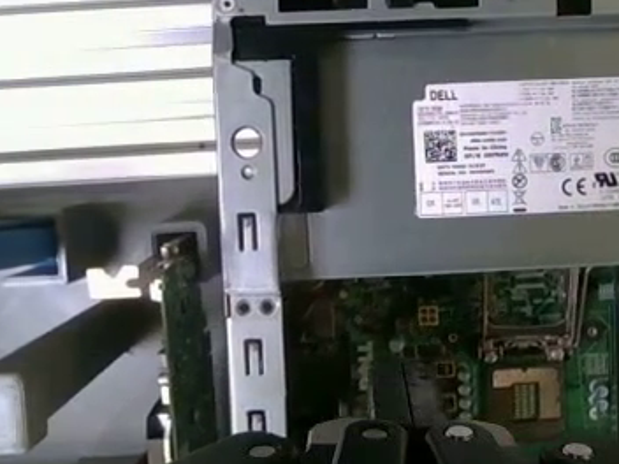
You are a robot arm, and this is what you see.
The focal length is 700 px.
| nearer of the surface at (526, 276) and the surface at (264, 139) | the surface at (264, 139) |
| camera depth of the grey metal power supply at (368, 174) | 220 mm |
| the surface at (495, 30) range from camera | 213 mm |
